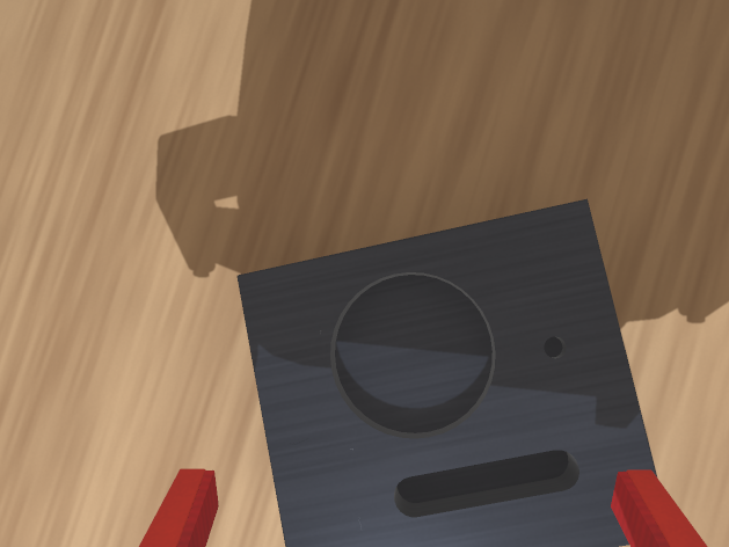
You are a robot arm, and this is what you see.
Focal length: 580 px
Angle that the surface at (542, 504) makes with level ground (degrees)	0
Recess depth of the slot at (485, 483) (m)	0.012
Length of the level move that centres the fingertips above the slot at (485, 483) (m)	0.018
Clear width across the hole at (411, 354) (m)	0.043
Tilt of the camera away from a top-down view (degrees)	8
